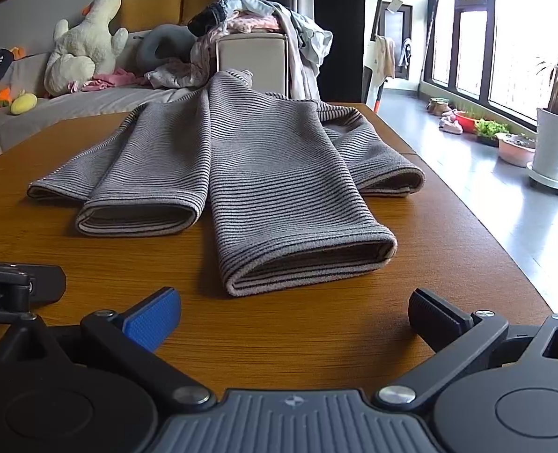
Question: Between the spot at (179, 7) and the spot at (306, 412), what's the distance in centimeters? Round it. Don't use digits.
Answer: Two hundred centimetres

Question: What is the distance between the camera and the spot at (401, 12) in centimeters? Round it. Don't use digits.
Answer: Three hundred forty centimetres

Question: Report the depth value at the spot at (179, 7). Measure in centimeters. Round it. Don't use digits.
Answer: One hundred fifty-five centimetres

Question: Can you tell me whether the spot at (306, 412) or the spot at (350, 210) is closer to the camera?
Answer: The spot at (306, 412)

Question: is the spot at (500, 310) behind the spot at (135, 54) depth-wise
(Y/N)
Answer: N

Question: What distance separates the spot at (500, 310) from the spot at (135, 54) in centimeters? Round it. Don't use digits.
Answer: One hundred eighty centimetres

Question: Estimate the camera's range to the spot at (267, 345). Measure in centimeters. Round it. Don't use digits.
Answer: Fourteen centimetres

